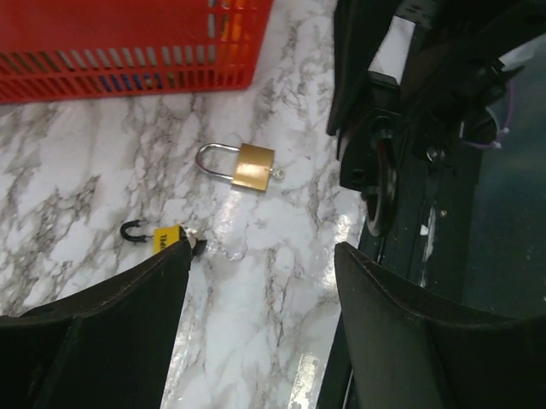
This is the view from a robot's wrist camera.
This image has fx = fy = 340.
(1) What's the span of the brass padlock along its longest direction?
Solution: Around 13 cm
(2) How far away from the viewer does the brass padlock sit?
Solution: Around 48 cm
